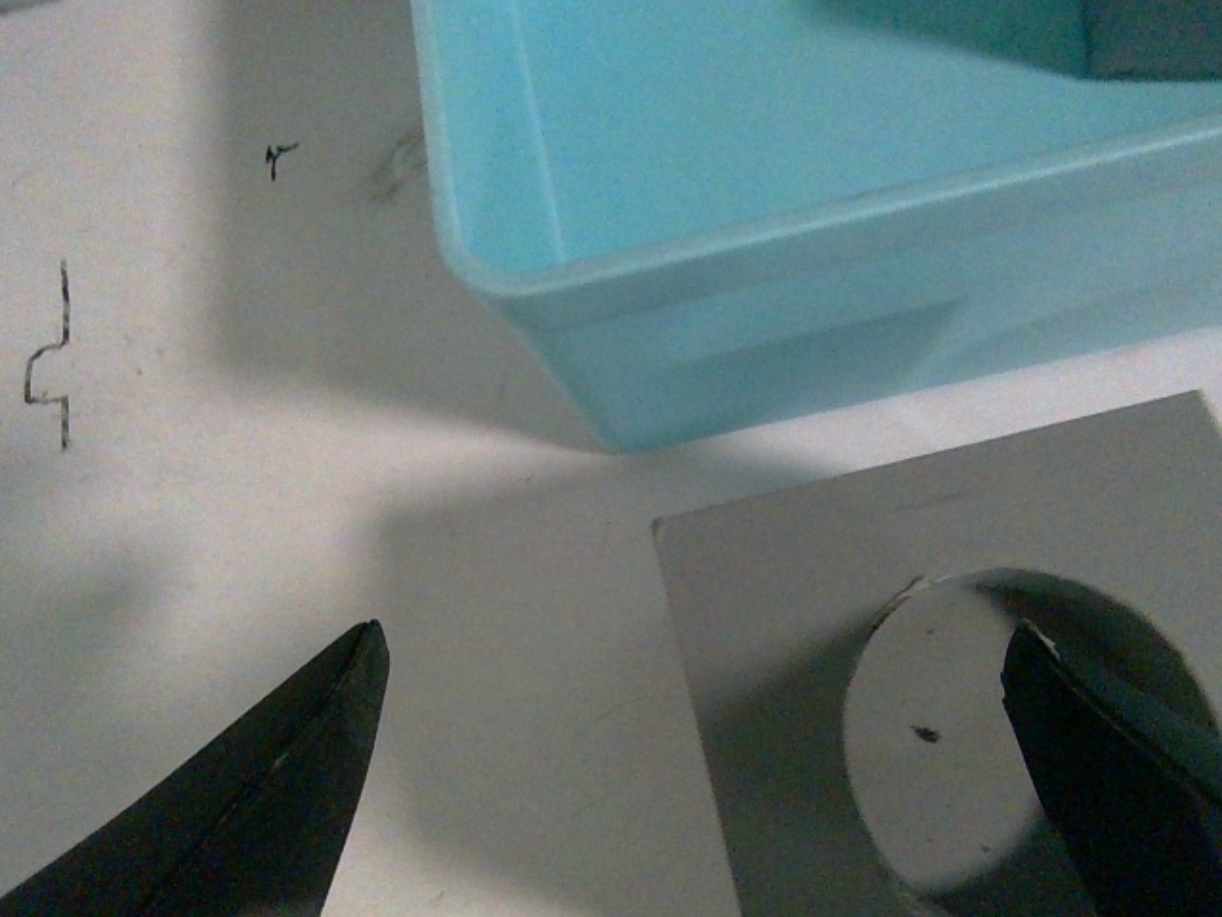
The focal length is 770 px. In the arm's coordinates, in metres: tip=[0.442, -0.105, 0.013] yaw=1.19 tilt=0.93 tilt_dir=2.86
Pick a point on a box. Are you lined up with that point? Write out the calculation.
Box: at (902, 191)
Spot straight below the gripper: (679, 650)
Offset right in the image ≈ 0.033 m
Offset up in the image ≈ 0.058 m
Image right, in the arm's axes = (cos(yaw), sin(yaw)) = (cos(1.19), sin(1.19)) = (0.372, 0.928)
Image up, in the arm's axes = (-sin(yaw), cos(yaw)) = (-0.928, 0.372)
Move = offset right * image right + offset up * image up = 0.033 * (0.372, 0.928) + 0.058 * (-0.928, 0.372) = (-0.042, 0.052) m
Target = tip + move = (0.442, -0.105) + (-0.042, 0.052) = (0.400, -0.053) m
Distance to move = sqrt((-0.042)^2 + 0.052^2) = 0.067 m
Lined up (within 0.02 m)? 0.067 >= 0.02, so no
